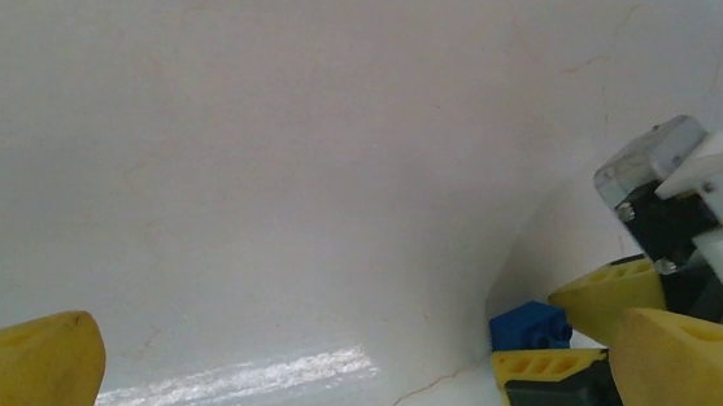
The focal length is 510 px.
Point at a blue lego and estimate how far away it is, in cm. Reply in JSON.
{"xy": [532, 326], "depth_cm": 23.2}
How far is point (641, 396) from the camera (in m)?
0.085
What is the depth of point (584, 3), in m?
0.291
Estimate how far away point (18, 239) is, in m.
0.151
